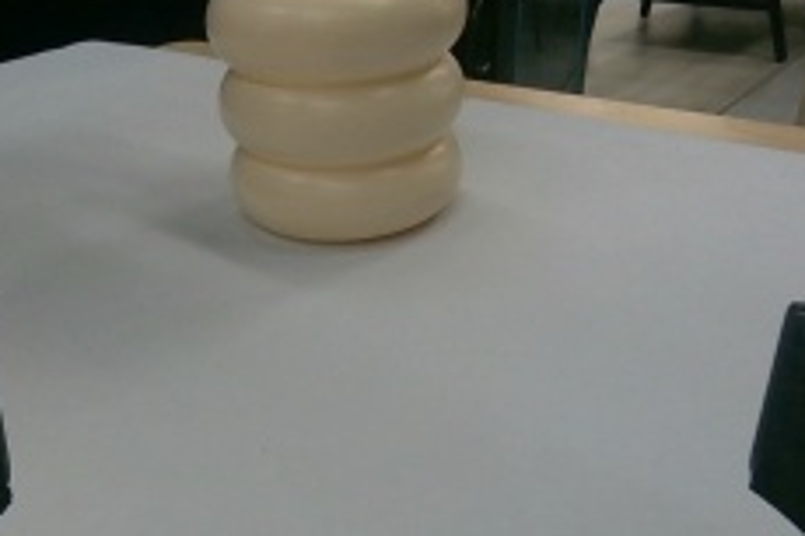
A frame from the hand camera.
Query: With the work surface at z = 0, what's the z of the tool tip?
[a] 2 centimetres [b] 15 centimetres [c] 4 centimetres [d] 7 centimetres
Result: d
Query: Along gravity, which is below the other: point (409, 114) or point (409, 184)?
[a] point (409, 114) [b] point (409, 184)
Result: b
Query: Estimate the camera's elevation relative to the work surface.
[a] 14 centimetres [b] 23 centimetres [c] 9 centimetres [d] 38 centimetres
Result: a
